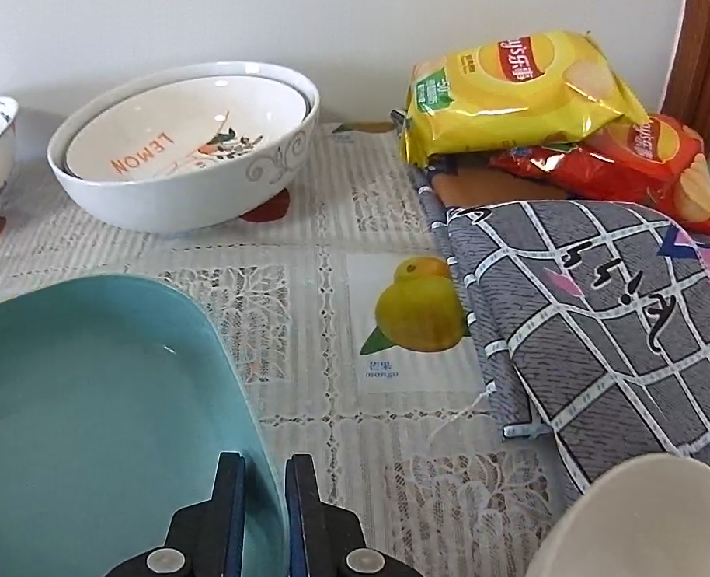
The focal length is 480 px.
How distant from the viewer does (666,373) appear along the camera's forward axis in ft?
0.698

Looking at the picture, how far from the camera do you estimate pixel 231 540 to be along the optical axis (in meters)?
0.076

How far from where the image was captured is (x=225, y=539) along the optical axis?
75mm

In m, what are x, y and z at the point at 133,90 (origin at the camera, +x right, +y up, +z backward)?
(-0.178, 0.174, -0.351)

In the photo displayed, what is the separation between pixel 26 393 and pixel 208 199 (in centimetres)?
16.2

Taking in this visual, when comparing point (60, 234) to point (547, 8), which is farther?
point (547, 8)

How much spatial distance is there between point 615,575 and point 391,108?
415 mm

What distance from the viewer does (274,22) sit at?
0.374 meters

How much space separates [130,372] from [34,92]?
391 millimetres

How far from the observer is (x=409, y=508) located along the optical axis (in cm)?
19.3

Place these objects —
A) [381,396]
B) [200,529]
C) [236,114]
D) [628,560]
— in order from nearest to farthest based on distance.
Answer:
[200,529], [628,560], [381,396], [236,114]

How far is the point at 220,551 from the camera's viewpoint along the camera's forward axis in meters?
0.071

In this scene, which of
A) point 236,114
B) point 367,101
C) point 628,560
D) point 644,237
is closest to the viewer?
point 628,560

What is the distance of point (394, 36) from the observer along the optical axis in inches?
15.61

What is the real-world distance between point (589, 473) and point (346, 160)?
0.956 feet

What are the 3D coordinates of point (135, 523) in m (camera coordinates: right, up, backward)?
(-0.060, -0.066, -0.113)

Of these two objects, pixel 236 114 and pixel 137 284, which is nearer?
pixel 137 284

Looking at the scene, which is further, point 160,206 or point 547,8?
point 547,8

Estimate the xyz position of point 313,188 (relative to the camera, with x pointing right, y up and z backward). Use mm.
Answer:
(-29, 74, -349)

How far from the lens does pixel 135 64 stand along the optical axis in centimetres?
37.3

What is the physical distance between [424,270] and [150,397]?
18.5 cm

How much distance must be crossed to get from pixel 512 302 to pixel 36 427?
0.662 feet

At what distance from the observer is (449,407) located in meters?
0.228
